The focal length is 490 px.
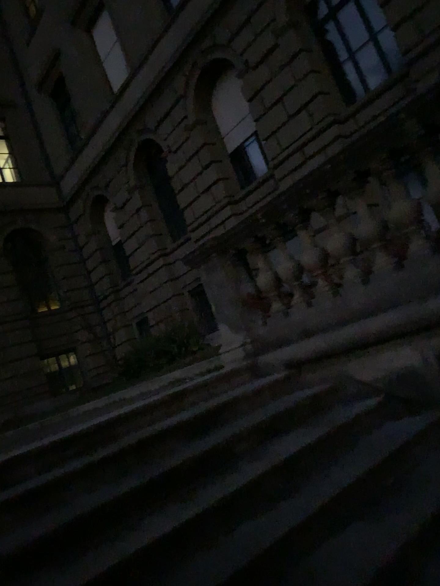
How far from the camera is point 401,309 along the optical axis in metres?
2.89

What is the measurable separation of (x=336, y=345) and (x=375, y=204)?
0.95m

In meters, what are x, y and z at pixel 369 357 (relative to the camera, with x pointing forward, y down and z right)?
(3.11, 0.45, 0.96)

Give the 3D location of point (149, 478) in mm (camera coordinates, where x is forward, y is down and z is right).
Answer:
(2330, 920, -335)

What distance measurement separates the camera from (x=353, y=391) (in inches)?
124

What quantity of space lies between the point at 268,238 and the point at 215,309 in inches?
32.4

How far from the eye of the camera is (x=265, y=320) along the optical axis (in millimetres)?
3953

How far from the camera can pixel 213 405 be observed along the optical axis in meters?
3.11

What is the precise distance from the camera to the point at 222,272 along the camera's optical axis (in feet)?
13.8

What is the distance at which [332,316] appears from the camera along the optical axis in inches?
136

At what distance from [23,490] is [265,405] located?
1474mm

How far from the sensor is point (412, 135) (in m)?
2.79

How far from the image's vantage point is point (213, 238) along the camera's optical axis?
4102 millimetres

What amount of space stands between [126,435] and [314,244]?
184 centimetres

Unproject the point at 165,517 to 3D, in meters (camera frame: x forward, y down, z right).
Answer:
(2.00, 0.95, -0.22)

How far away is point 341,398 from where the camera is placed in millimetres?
3094
